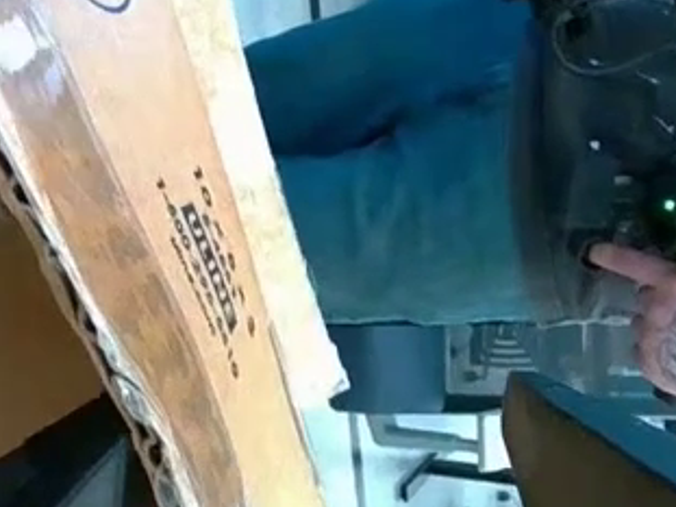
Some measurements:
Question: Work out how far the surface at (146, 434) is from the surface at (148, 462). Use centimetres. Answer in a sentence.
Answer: The actual distance between the surface at (146, 434) and the surface at (148, 462) is close to 0.3 cm.

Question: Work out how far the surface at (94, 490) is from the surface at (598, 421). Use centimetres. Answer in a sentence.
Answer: The actual distance between the surface at (94, 490) and the surface at (598, 421) is close to 5.7 cm.

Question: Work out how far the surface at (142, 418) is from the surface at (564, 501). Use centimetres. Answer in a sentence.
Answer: The actual distance between the surface at (142, 418) and the surface at (564, 501) is close to 5.2 cm.

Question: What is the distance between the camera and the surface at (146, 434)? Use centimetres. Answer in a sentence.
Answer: The surface at (146, 434) has a depth from the camera of 7.7 cm.

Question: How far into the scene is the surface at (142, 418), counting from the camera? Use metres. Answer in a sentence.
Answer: Along the camera's viewing axis, the surface at (142, 418) is 0.076 m out.

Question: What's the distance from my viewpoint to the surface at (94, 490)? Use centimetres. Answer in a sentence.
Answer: Measured from the camera, the surface at (94, 490) is 6.6 cm away.

